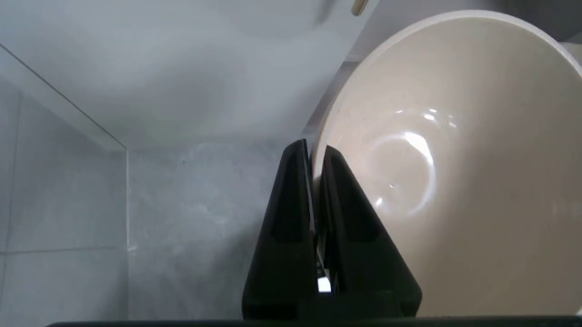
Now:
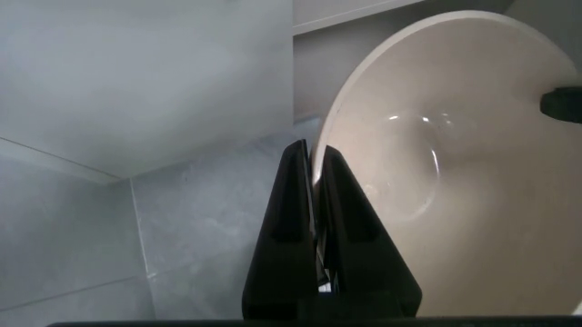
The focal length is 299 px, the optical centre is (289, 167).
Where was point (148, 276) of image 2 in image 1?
[128, 249]
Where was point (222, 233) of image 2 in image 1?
[209, 220]
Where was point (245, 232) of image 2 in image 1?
[231, 223]
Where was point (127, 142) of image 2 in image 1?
[155, 116]
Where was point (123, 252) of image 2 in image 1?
[111, 221]
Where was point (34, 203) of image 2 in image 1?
[53, 157]
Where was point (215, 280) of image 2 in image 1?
[194, 263]
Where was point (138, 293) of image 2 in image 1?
[118, 265]
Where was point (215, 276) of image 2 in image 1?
[195, 260]
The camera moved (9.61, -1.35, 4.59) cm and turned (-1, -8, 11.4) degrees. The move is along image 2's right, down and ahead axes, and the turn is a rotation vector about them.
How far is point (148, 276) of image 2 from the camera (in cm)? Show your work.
Same point in image 1: (128, 249)
Lens distortion: small
With the camera's turn undone = (128, 249) rotated by (1, 8, -11.4) degrees = (196, 263)
Disparity in x = 196 - 148 = 48 px
Pixels from centre = 196 - 289 = -93 px
Depth = (focal length * move right - pixels from centre * move ahead) / disparity = (299 * 9.61 - (-93) * 4.59) / 48 = (2873.39 - (-426.87)) / 48 = 3300.26 / 48 = 68.8 cm
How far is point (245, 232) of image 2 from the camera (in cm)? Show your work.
Same point in image 1: (231, 223)
Lens distortion: small
With the camera's turn undone = (231, 223) rotated by (1, 8, -11.4) degrees = (285, 223)
Disparity in x = 285 - 245 = 40 px
Pixels from centre = 285 - 289 = -4 px
Depth = (focal length * move right - pixels from centre * move ahead) / disparity = (299 * 9.61 - (-4) * 4.59) / 40 = (2873.39 - (-18.36)) / 40 = 2891.75 / 40 = 72.3 cm
